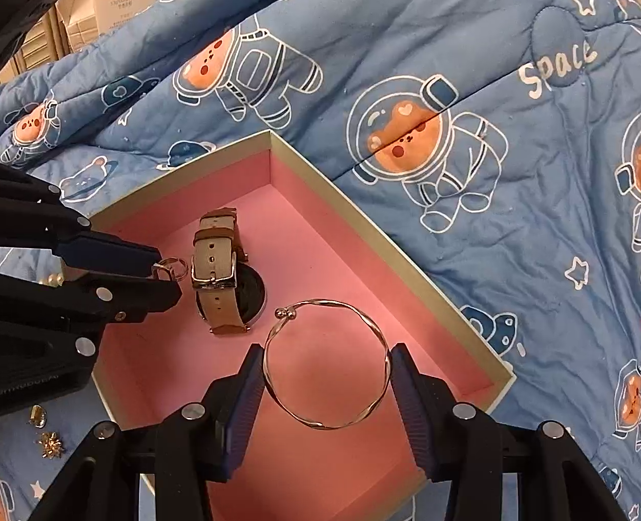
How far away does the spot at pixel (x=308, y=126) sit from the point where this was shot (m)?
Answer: Around 0.196 m.
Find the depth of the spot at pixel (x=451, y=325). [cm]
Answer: Around 14.0 cm.
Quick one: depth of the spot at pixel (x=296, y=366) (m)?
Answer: Around 0.161 m.
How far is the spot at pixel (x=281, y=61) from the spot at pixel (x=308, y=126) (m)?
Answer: Around 0.049 m.
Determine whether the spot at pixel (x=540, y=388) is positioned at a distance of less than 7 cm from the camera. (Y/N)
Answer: N.
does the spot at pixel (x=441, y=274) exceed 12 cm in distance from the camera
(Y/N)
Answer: Y.
